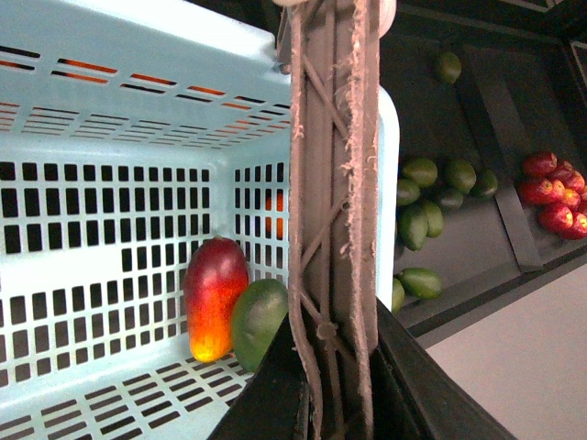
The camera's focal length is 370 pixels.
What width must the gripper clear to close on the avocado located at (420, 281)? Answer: 0.051 meters
